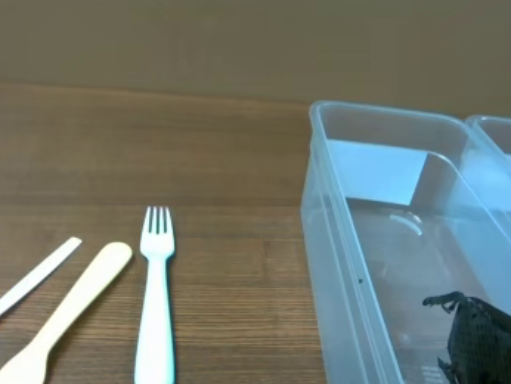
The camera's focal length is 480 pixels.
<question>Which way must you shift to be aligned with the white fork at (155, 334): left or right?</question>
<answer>left</answer>
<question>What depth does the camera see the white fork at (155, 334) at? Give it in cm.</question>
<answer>29.2</answer>
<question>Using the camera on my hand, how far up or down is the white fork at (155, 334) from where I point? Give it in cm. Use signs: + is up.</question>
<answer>-15.7</answer>
